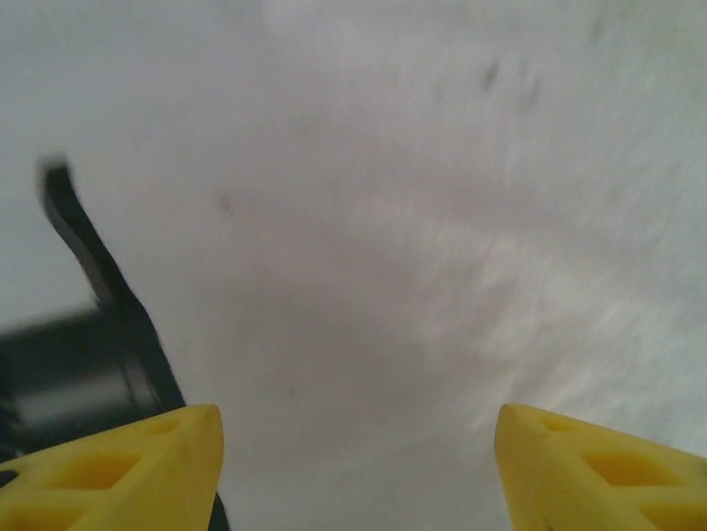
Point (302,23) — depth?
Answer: 10.8 cm
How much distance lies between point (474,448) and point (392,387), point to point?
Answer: 2.8 cm
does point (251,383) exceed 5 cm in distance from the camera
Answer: yes
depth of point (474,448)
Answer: 11.7 cm
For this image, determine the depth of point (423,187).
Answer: 11.1 cm
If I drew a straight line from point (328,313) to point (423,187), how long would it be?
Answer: 4.1 cm
